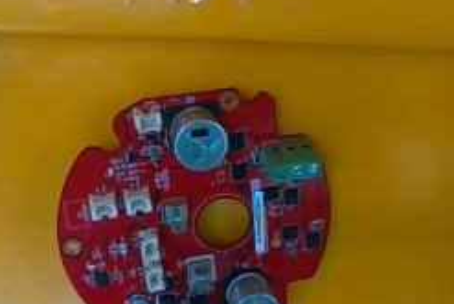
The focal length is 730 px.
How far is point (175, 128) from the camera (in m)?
0.216
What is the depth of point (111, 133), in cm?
23.8
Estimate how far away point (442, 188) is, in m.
0.250
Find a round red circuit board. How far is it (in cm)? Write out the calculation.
Pixel: (125, 233)
Endpoints: (60, 252), (326, 185)
Size in the image = sqrt((326 - 60)**2 + (252 - 185)**2) = 274 px
Physical size ~ 9.1 cm
Depth = focal length * physical size / size in the image = 730 * 9.1 / 274 = 24.2 cm
